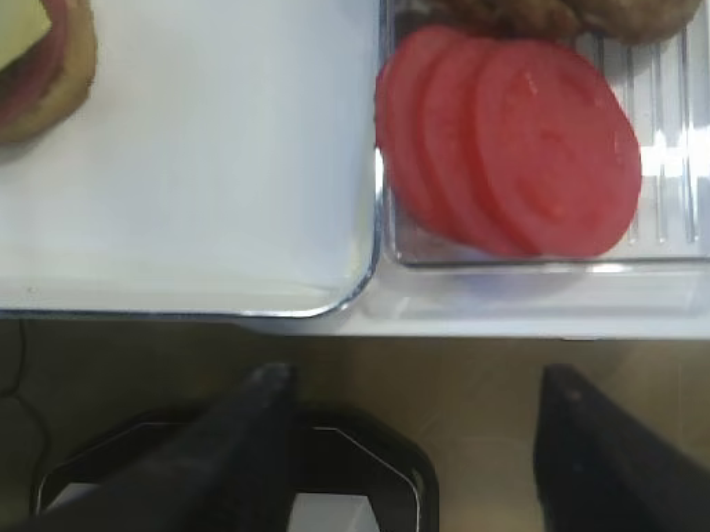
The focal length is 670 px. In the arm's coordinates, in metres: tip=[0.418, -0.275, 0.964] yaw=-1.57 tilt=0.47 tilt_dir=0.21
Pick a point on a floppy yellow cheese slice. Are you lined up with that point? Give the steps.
Floppy yellow cheese slice: at (10, 14)
Where the gripper would land: (454, 370)
Offset right in the picture: about -0.151 m
Offset up in the picture: about 0.123 m
Picture right, in the arm's axes = (cos(yaw), sin(yaw)) = (cos(-1.57), sin(-1.57)) = (0.001, -1.000)
Picture up, in the arm's axes = (-sin(yaw), cos(yaw)) = (1.000, 0.001)
Move = offset right * picture right + offset up * picture up = -0.151 * (0.001, -1.000) + 0.123 * (1.000, 0.001) = (0.123, 0.151) m
Goal = tip + move = (0.418, -0.275) + (0.123, 0.151) = (0.541, -0.124) m
Distance to move = sqrt(0.123^2 + 0.151^2) = 0.195 m
Lined up (within 0.02 m)? 0.195 >= 0.02, so no
